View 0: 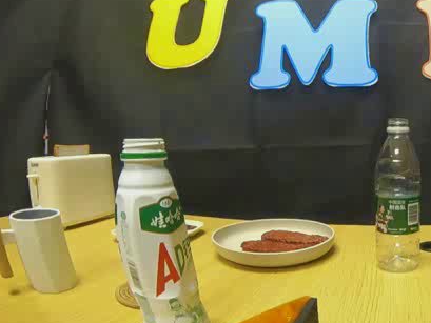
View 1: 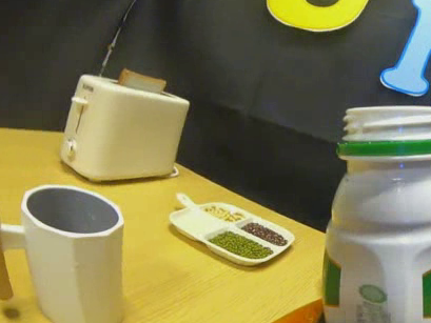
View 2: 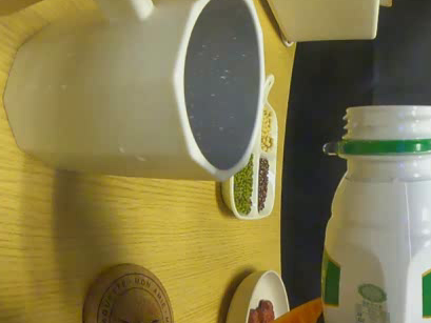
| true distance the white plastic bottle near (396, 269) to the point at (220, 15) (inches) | 4.8 |
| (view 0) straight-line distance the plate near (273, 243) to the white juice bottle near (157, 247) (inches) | 11.4 |
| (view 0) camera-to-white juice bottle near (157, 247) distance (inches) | 10.3 |
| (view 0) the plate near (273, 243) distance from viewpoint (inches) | 20.0 |
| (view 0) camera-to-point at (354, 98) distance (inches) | 30.8 |
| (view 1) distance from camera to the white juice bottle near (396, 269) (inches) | 3.3 |
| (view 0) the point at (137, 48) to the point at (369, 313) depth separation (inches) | 30.1 |
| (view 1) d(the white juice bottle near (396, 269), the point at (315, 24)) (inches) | 29.5 |
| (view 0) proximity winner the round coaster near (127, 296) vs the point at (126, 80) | round coaster near (127, 296) |
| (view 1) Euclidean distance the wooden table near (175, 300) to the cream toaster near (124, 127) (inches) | 13.3 |
